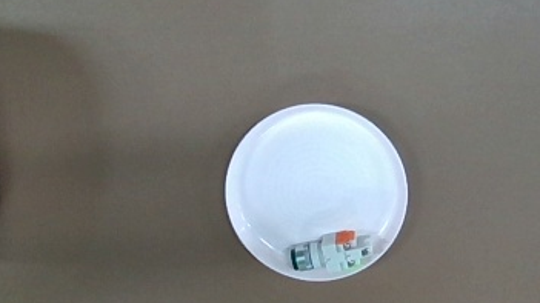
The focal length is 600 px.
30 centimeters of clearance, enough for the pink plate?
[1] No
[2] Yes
[2]
